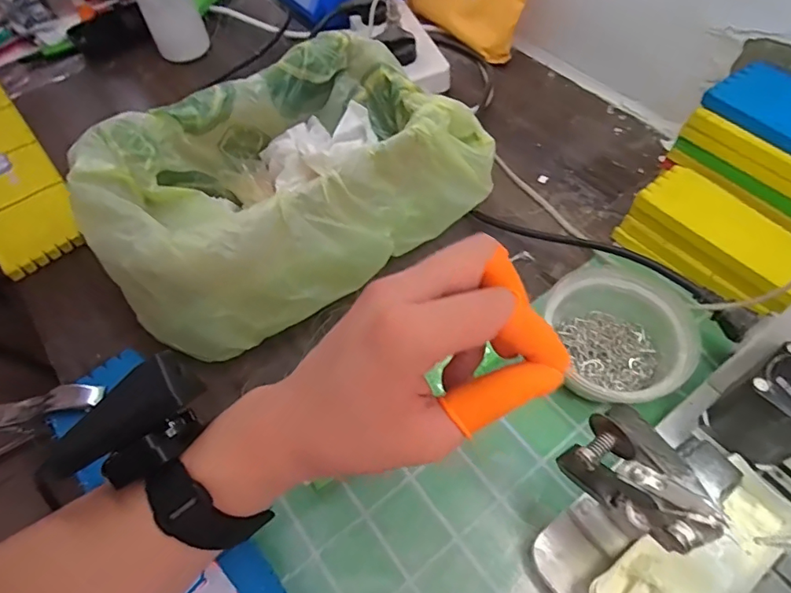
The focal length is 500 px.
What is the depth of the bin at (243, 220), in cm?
41.1
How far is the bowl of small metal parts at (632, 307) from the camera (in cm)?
35.9
